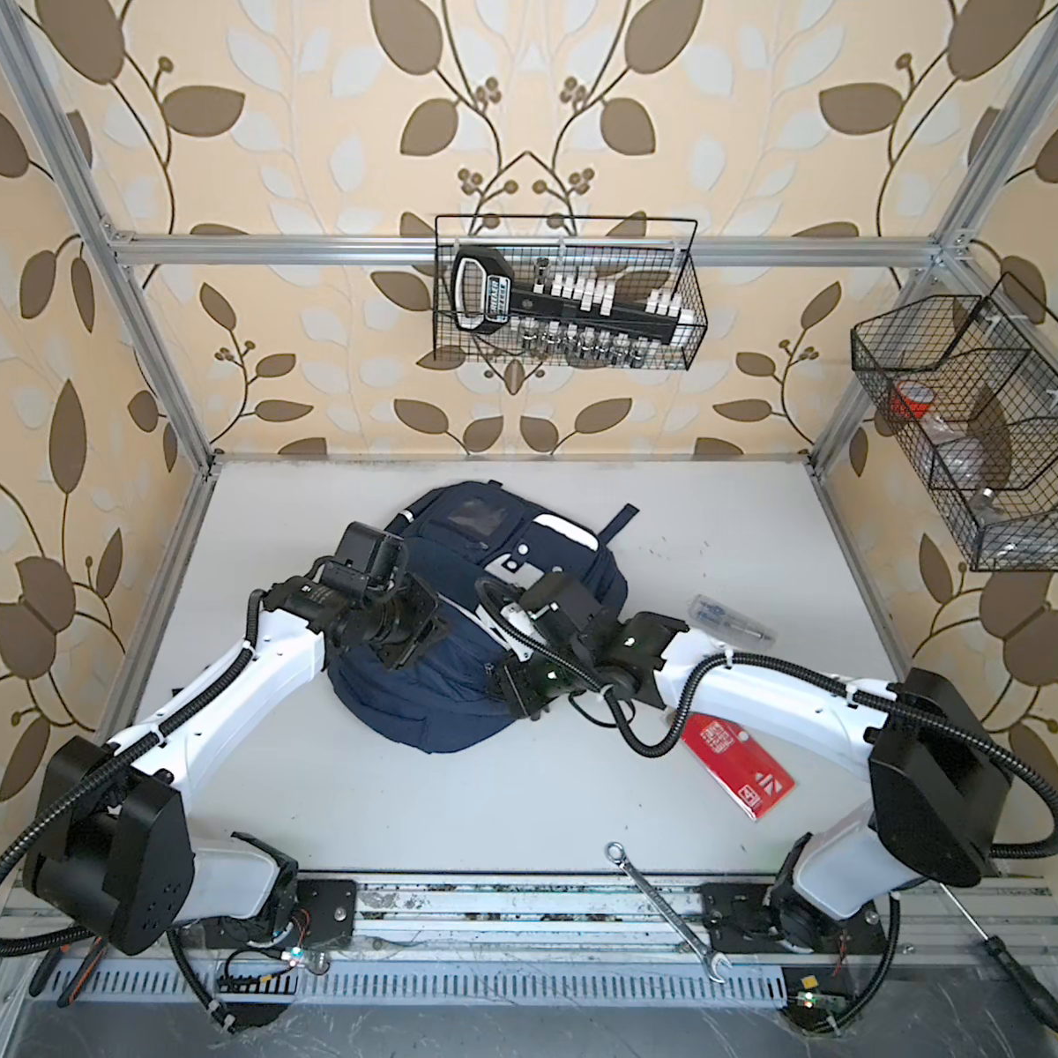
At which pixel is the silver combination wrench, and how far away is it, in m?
(616, 853), 0.799 m
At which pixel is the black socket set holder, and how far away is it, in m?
(486, 295), 0.876 m
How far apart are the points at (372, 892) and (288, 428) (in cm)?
79.5
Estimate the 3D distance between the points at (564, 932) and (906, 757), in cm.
47.9
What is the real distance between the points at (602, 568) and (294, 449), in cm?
63.5
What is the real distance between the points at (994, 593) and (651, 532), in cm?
47.1
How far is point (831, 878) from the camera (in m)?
0.595
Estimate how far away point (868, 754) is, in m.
0.452
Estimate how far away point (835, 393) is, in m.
1.152
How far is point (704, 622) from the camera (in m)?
0.994
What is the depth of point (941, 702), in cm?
45.7
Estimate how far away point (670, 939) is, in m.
0.744
